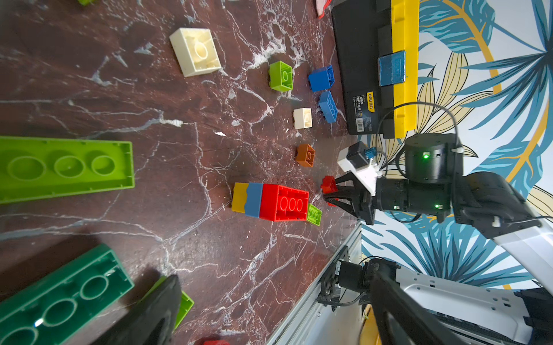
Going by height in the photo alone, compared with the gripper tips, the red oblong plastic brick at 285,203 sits higher.
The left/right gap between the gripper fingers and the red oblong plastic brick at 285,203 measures 1 cm to the right.
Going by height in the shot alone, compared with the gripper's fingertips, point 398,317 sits lower.
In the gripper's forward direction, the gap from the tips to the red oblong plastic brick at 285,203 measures 10 cm.
